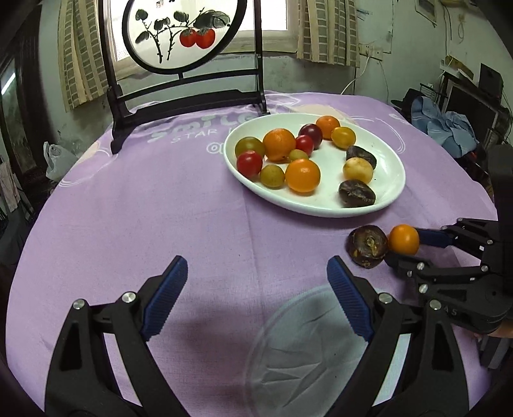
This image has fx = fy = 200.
Suppose the frame were flipped horizontally; would the dark brown wrinkled fruit at (x=365, y=243) then be rightward of the orange fruit at (x=278, y=142)?
Answer: no
Looking at a transparency of this image from the side where it reads correctly, is the purple cloth at (x=118, y=217) to the right or left?
Answer: left
The dark brown wrinkled fruit at (x=365, y=243) is not as close as the orange fruit at (x=278, y=142) to which side edge of the photo, right or left?
Answer: left
If the white plate at (x=387, y=184) were dragged vertically to the bottom of the photo, would the bottom-left quarter contain it?
Answer: no
